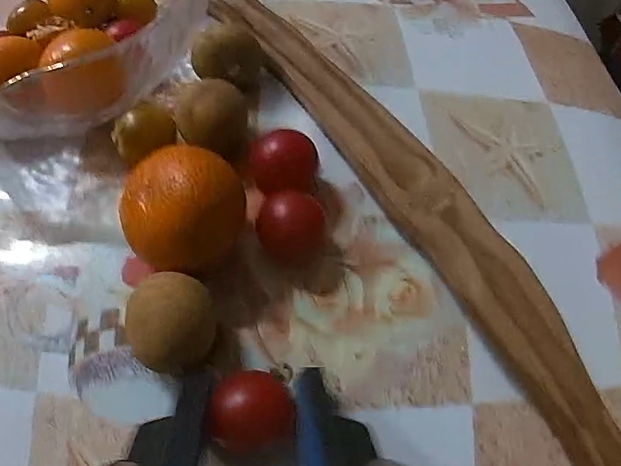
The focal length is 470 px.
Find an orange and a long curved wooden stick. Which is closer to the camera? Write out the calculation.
Orange: pixel (182, 205), depth ≈ 11.9 cm
Long curved wooden stick: pixel (419, 195), depth ≈ 14.1 cm
Depths: 11.9 < 14.1
Closer to the camera: orange
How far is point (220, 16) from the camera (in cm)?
18.8
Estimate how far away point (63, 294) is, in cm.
14.1
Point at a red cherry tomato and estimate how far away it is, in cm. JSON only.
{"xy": [250, 414], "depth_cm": 10.9}
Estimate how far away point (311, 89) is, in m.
0.163
